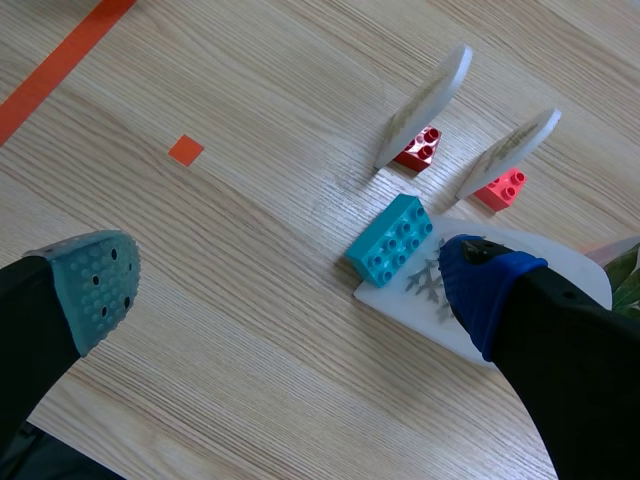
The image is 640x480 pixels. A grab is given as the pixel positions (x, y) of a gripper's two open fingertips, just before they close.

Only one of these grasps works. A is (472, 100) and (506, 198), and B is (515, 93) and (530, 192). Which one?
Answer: B

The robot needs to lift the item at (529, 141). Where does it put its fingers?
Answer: [[504, 131], [535, 155]]

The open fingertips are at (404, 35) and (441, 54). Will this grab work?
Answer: No

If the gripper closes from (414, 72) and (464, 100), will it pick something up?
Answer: Yes

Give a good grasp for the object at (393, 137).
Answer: [[414, 84], [458, 107]]

